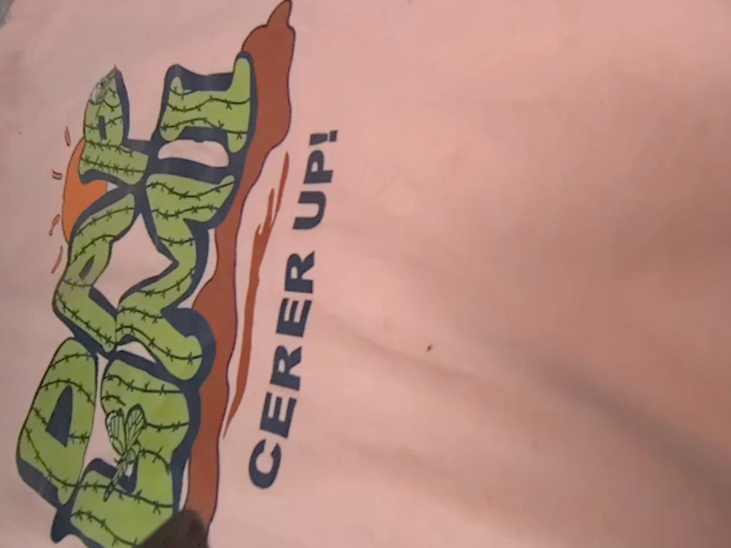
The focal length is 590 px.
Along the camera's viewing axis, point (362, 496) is 15.9 cm out.
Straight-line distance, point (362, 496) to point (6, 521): 23.2 cm.
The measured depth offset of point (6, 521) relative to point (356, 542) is 16.4 cm.
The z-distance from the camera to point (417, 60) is 17.1 cm.
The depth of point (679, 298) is 10.6 cm.
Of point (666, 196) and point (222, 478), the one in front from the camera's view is point (666, 196).
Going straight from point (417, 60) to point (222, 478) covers 13.7 cm.
